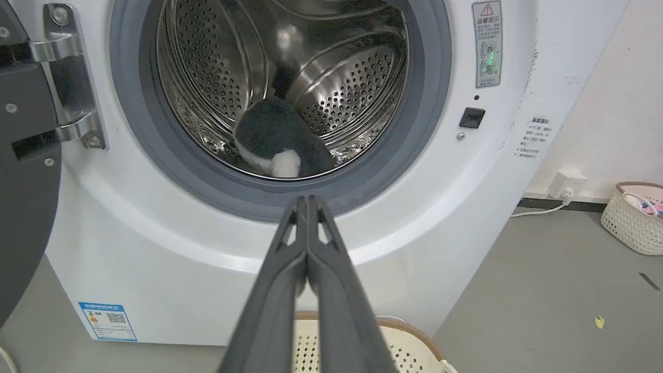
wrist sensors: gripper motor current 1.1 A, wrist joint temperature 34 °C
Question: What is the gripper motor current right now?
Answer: 1.1 A

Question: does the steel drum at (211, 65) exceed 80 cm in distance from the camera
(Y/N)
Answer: N

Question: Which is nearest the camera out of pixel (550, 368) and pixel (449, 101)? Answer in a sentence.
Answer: Of pixel (550, 368) and pixel (449, 101), the shallower in depth is pixel (449, 101).

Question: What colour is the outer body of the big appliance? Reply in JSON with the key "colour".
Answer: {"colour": "white"}

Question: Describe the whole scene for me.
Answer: A front-loading washing machine stands on a grey floor with its door open, and a dark, soft-looking item with a pale end lies in its metal drum. A gripper reaches in from the bottom of the view, above a cream basket with holes in it. To the right, a plug is in a socket near the floor, and another light-coloured basket sits by the wall.

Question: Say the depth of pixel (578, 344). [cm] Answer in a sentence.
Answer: From where the picture was taken, pixel (578, 344) is about 68.2 cm away.

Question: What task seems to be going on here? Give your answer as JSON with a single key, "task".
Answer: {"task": "loading or unloading a washing machine"}

